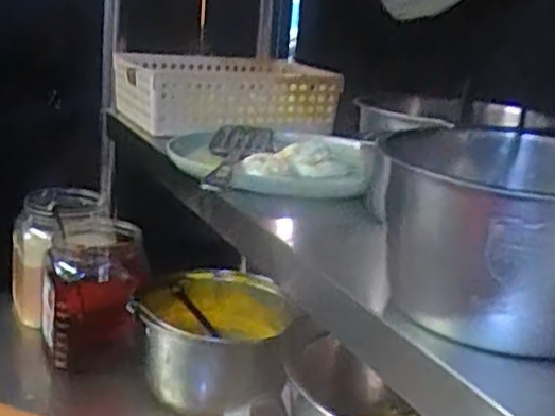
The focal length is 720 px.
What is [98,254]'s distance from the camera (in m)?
0.920

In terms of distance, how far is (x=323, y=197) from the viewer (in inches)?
27.57

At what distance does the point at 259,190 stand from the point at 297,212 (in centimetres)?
4.6

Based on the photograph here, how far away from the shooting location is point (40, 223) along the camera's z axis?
3.188 feet

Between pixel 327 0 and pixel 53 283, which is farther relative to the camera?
pixel 327 0

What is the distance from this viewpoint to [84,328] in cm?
89.5

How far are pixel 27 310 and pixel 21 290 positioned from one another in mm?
33

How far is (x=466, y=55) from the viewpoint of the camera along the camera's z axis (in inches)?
33.23

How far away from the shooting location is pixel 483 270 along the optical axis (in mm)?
405

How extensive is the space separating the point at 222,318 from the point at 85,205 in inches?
10.76

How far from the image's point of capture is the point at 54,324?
905 millimetres

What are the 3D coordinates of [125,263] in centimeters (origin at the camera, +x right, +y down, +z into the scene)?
(-20.5, 7.5, 95.8)

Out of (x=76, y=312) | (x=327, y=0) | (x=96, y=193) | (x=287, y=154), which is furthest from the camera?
(x=327, y=0)

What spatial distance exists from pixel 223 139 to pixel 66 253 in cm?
25.4

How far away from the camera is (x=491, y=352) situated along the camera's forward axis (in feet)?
1.410

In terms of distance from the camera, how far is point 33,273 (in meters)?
0.969

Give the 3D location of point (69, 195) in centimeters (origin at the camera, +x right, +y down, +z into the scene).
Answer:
(-31.0, -1.8, 105.0)

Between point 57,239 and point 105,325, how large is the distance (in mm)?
152

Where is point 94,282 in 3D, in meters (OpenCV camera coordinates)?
(-0.233, 0.096, 0.902)

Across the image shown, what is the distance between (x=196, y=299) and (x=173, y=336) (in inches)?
5.61

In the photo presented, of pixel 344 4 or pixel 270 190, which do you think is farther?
pixel 344 4

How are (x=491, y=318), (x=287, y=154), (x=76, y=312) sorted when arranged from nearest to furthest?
(x=491, y=318), (x=287, y=154), (x=76, y=312)
